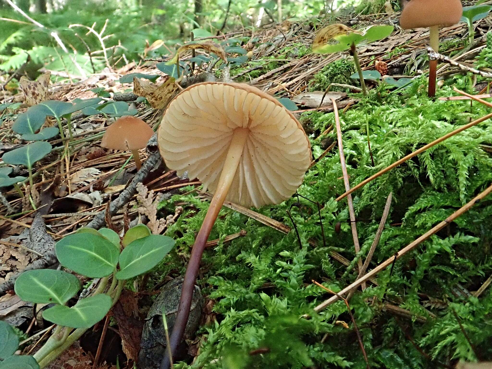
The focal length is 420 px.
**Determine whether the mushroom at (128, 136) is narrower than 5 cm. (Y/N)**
Y

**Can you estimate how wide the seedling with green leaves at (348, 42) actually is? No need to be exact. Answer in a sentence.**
The seedling with green leaves at (348, 42) is roughly 3 cm across.

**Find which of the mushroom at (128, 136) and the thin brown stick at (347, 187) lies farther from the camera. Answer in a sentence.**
From the camera's viewpoint, the farther of the mushroom at (128, 136) and the thin brown stick at (347, 187) is the mushroom.

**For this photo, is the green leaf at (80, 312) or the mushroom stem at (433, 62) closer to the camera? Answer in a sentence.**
Looking at the green leaf at (80, 312) and the mushroom stem at (433, 62), what sits nearer the lens is the green leaf.

